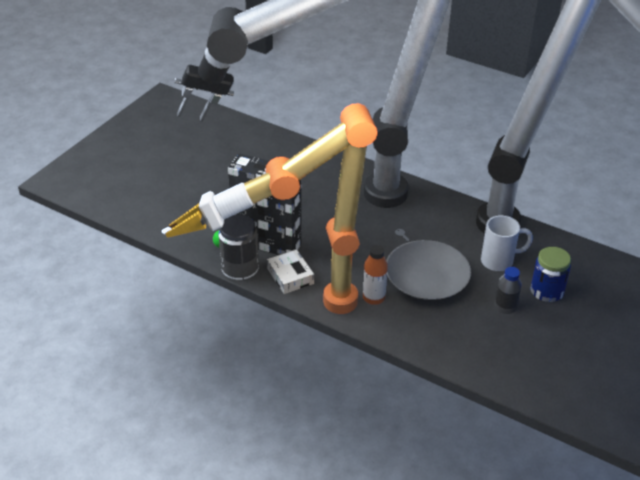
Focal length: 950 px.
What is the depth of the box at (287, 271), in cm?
208.5
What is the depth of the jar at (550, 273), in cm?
203.8
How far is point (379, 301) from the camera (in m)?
2.025
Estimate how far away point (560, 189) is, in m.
3.479
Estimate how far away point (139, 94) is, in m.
3.926
